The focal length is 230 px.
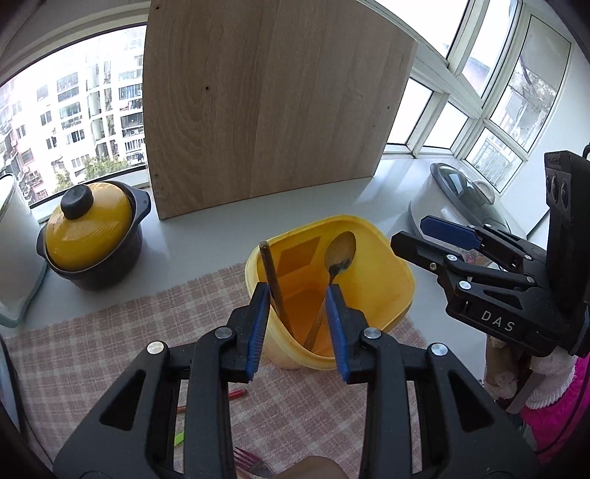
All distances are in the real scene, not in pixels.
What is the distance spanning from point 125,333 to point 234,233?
0.760ft

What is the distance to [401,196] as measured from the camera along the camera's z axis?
0.586 m

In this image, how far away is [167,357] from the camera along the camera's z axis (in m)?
0.061

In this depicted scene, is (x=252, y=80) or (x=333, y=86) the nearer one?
(x=252, y=80)

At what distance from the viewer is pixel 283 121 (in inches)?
13.72

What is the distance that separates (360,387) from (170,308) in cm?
26.9

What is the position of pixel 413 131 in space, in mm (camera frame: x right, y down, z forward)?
(504, -438, 813)

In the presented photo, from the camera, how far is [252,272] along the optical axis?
0.539ft

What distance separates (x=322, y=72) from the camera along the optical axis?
31.4 cm

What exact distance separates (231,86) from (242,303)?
29.8 centimetres

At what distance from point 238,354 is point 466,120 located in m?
1.704

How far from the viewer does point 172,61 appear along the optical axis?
189 millimetres

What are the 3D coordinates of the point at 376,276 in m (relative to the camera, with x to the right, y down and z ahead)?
(0.090, 0.048, 0.239)

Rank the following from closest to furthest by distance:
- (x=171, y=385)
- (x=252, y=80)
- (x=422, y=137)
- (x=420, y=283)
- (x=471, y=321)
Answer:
(x=171, y=385) < (x=471, y=321) < (x=252, y=80) < (x=420, y=283) < (x=422, y=137)

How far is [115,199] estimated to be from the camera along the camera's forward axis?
228mm

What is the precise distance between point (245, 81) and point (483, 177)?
1.680 m

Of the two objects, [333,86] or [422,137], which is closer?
[333,86]

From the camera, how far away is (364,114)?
17.10 inches

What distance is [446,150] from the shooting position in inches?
46.14

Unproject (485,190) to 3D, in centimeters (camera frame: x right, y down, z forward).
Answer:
(42.4, -9.7, 37.2)

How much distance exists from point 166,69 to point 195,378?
1.022 feet

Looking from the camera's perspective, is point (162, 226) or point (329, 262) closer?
point (329, 262)

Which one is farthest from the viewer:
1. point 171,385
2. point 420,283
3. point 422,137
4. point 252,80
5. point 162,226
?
point 422,137
